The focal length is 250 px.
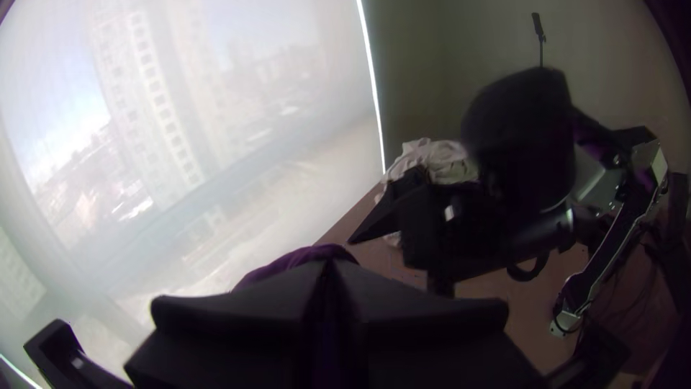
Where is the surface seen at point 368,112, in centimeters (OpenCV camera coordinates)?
(17.3, -37.9, 102.3)

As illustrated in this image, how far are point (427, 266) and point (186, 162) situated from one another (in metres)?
0.635

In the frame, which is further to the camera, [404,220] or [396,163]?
[396,163]

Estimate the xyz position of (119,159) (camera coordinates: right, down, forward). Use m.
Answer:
(-0.505, -0.096, 0.436)

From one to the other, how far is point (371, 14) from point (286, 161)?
0.735 meters

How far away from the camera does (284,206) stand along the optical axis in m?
0.864

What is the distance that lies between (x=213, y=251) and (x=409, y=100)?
1.123 meters

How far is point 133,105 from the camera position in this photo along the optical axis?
422mm

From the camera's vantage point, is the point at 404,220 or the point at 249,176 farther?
the point at 249,176

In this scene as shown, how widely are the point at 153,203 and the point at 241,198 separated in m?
0.276

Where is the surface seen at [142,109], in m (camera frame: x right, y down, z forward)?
(-0.445, -0.214, 0.443)

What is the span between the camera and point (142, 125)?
1.503 feet

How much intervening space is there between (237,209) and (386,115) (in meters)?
0.768

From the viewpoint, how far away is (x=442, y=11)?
3.156 feet

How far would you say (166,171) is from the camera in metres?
0.543

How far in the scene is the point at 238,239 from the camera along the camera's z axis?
768mm

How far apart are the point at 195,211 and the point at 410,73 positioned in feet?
3.734

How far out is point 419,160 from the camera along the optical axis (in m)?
0.589

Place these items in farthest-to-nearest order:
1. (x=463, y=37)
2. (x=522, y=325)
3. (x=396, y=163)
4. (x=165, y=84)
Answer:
(x=463, y=37) → (x=396, y=163) → (x=165, y=84) → (x=522, y=325)

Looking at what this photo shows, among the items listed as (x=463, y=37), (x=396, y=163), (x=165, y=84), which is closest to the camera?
(x=165, y=84)

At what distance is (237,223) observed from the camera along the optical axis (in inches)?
29.51

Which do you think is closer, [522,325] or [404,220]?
[404,220]

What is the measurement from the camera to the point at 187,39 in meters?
0.453
